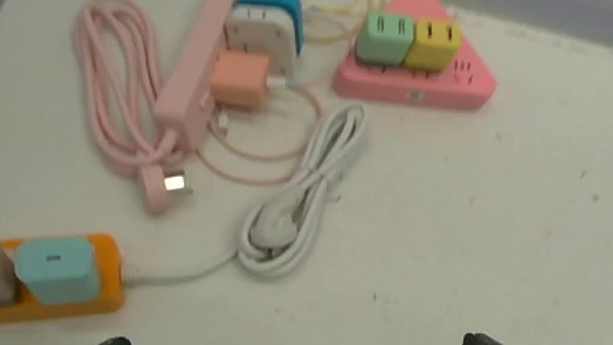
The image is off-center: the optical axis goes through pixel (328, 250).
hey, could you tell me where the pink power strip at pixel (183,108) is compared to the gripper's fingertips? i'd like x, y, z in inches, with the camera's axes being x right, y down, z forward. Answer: [-4.0, -5.2, 10.7]
